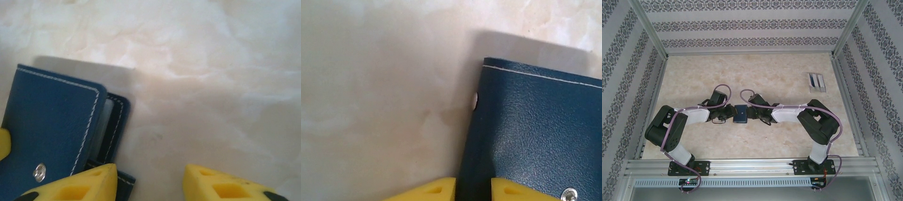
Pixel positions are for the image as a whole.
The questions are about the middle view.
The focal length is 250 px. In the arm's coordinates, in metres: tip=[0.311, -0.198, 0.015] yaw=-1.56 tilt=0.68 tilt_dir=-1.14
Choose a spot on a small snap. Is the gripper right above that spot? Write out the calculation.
Small snap: pixel (568, 196)
Where the gripper would land: (472, 189)
Offset right in the picture ≈ 0.041 m
Offset up in the picture ≈ -0.010 m
Picture right, in the arm's axes = (cos(yaw), sin(yaw)) = (cos(-1.56), sin(-1.56)) = (0.011, -1.000)
Picture up, in the arm's axes = (-sin(yaw), cos(yaw)) = (1.000, 0.011)
Move = offset right * picture right + offset up * picture up = 0.041 * (0.011, -1.000) + (-0.010) * (1.000, 0.011) = (-0.010, -0.041) m
Goal = tip + move = (0.311, -0.198) + (-0.010, -0.041) = (0.301, -0.239) m
Distance to move = sqrt((-0.010)^2 + (-0.041)^2) = 0.042 m
Lined up (within 0.02 m)? 0.042 >= 0.02, so no
